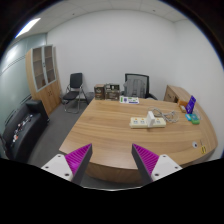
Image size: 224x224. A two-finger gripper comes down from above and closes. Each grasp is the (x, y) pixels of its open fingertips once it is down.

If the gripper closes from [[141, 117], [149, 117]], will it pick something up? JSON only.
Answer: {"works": false, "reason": "finger_hits_object"}

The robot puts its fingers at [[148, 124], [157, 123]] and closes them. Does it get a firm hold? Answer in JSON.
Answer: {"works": false, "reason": "slips"}

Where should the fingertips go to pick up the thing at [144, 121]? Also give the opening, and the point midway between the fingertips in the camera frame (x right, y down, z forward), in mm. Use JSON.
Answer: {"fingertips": [[144, 116], [155, 119]], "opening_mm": 77, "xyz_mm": [242, 40, 525]}

